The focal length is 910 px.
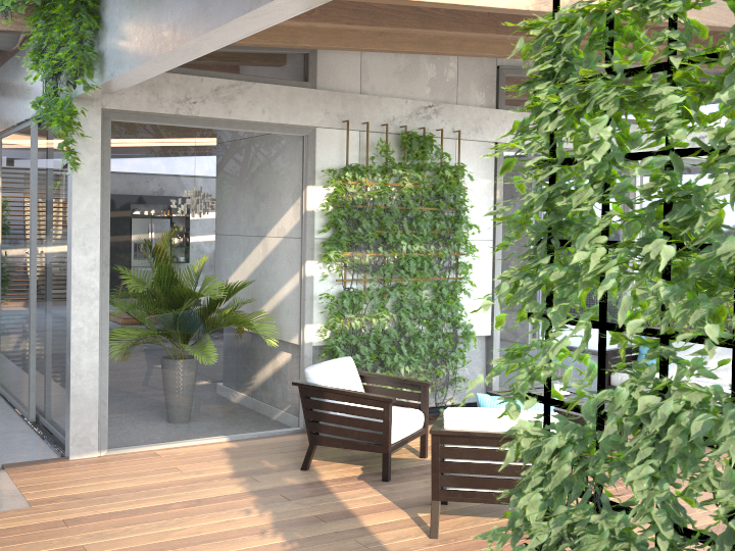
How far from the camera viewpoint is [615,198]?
2197 mm

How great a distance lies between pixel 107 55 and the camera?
592cm

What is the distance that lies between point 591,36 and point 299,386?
4.79 metres

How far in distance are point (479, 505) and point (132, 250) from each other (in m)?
3.31

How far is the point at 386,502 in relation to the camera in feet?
19.5

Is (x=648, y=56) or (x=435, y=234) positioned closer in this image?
(x=648, y=56)

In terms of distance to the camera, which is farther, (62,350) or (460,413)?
(62,350)

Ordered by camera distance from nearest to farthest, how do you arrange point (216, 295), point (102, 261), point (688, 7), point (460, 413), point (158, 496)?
1. point (688, 7)
2. point (460, 413)
3. point (158, 496)
4. point (102, 261)
5. point (216, 295)

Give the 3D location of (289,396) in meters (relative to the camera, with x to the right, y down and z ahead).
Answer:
(-0.67, 1.04, 7.89)

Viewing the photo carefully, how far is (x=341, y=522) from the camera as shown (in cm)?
552

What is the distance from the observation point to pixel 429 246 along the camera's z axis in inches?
329

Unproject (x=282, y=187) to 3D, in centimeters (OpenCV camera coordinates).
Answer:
(-73, -75, 775)

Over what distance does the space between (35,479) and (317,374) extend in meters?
2.07

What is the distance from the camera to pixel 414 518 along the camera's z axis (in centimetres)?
561

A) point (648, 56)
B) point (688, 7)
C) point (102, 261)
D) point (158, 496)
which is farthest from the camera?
point (102, 261)

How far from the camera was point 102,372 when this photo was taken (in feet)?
23.1

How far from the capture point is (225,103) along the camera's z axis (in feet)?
24.2

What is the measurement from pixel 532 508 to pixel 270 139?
18.8 feet

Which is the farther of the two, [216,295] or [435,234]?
[435,234]

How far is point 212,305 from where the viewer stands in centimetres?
749

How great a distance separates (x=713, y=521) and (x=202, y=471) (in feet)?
11.5

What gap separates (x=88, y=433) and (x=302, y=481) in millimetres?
1776

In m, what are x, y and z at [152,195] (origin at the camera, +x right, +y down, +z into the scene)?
(-1.69, -0.63, 7.19)
